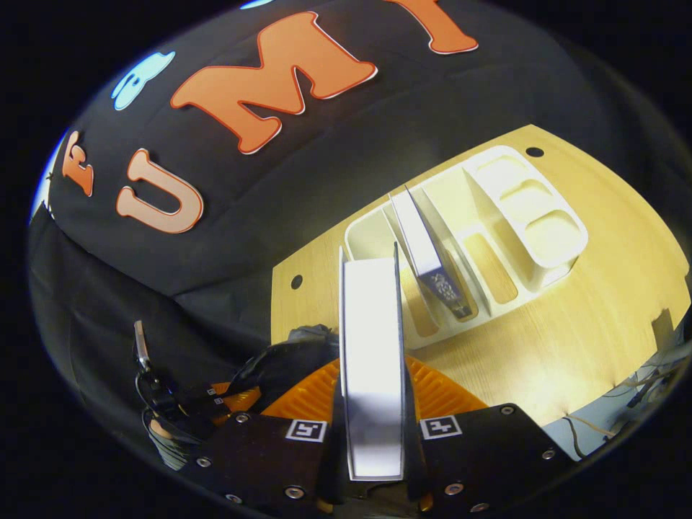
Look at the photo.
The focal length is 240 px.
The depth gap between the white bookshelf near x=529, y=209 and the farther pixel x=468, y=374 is 0.075m.
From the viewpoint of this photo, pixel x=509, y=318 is 0.334m away.
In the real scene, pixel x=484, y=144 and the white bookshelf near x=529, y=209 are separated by 0.458m, point to point.
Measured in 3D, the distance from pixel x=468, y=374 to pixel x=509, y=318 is 0.143m.
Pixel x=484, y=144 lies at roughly 0.538m from the camera.
